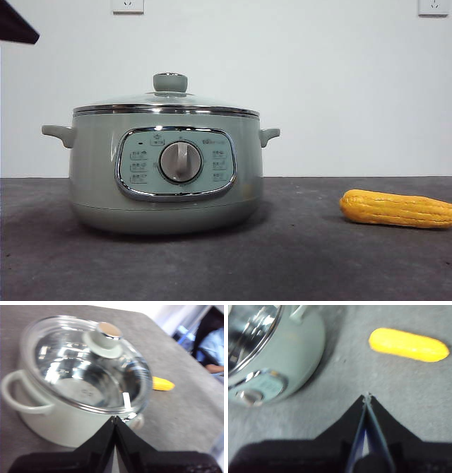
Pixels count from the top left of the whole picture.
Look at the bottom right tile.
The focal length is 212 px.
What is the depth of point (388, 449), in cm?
7.3
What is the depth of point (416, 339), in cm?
33.6
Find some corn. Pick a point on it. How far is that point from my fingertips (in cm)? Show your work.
Where the fingertips would meet: pixel (368, 399), depth ≈ 13.4 cm
Corn: pixel (408, 345), depth ≈ 33.7 cm
Ahead = object depth - fingertip depth = 33.7 - 13.4 = 20.3 cm
Right of the fingertips ≈ 6.3 cm
Down from the fingertips ≈ -4.7 cm
Straight-line distance = √(ahead² + right² + down²) = √(20.3² + 6.3² + (-4.7)²) = 21.8 cm
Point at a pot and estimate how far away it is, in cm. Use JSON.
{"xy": [289, 359], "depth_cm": 36.3}
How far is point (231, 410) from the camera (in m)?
0.50
